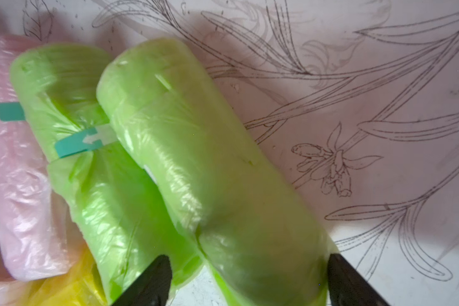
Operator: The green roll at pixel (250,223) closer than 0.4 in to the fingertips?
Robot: No
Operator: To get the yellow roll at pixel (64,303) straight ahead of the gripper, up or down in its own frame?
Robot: Down
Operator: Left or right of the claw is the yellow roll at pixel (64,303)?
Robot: Left
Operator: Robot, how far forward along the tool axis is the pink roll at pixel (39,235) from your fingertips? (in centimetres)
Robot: 3.1 cm
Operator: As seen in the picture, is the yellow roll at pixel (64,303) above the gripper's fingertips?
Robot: No
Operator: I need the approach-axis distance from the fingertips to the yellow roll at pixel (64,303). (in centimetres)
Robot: 1.3 cm
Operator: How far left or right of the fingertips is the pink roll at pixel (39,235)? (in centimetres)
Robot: 13.1 cm to the left
